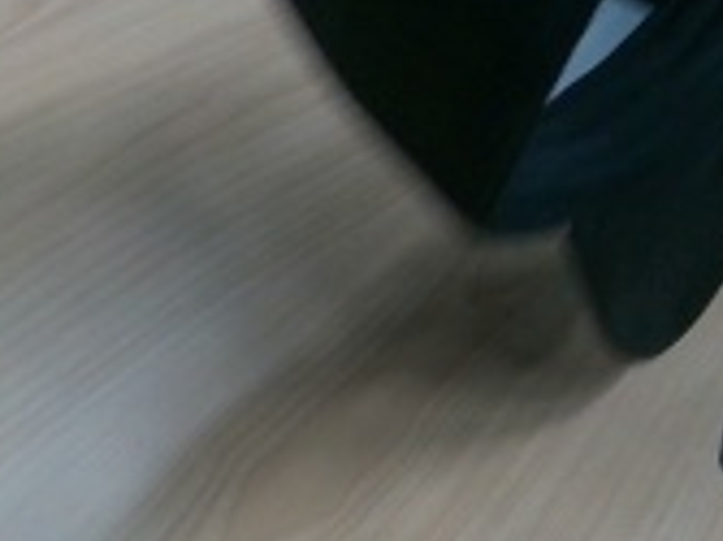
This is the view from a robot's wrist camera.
Does the camera see the spot at 132,15 from a shorter distance than the spot at 474,430?
nope
Which of these two is further from the camera: the spot at 439,413, the spot at 240,478?
the spot at 439,413
How far is the spot at 690,421 from where the picture was taken?
0.291 m
